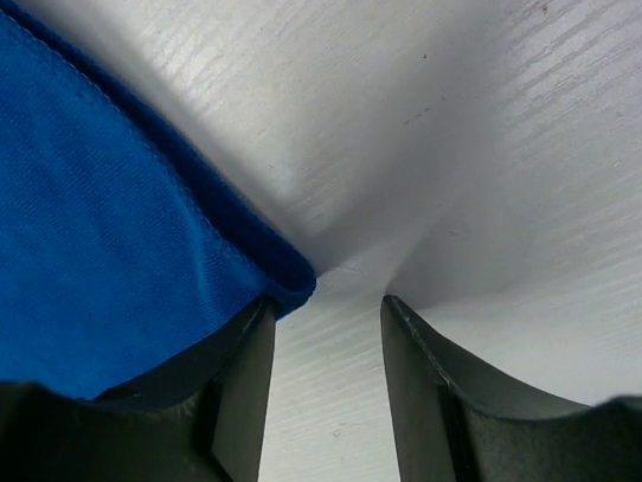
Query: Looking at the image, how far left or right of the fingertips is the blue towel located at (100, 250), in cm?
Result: Maybe 7.5 centimetres to the left.
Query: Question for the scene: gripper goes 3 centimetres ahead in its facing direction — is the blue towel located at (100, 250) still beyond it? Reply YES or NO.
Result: NO
